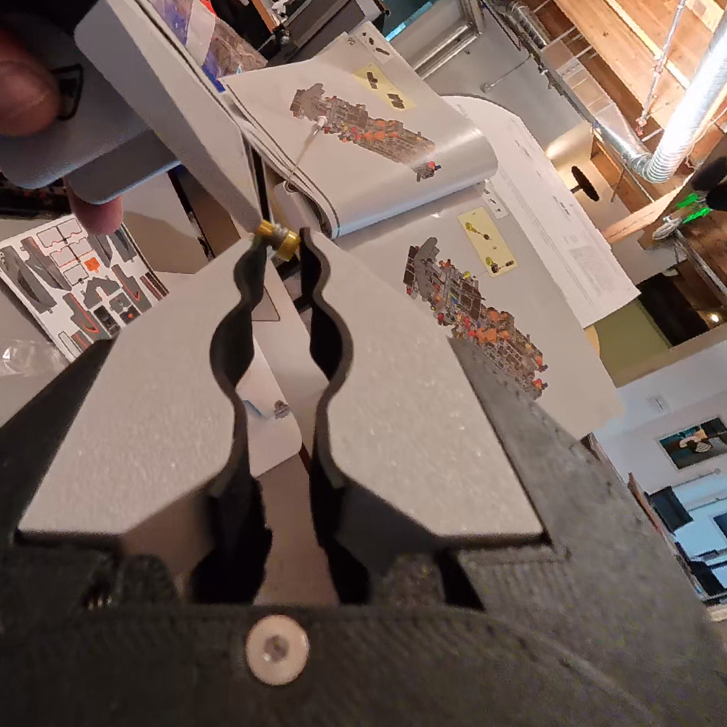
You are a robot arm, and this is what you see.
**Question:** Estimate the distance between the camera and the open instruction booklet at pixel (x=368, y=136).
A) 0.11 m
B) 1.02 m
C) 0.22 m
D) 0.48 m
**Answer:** D) 0.48 m

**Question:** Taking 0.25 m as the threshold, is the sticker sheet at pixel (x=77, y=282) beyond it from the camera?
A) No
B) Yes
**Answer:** B) Yes

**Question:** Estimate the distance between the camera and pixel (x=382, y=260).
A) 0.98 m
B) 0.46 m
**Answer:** B) 0.46 m

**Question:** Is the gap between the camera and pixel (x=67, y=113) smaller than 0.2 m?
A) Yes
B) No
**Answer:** A) Yes

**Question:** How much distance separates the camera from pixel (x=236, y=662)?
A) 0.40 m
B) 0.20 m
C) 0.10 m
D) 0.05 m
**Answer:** D) 0.05 m

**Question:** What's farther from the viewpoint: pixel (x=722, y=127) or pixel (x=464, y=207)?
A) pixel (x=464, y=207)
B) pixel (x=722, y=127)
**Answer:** B) pixel (x=722, y=127)

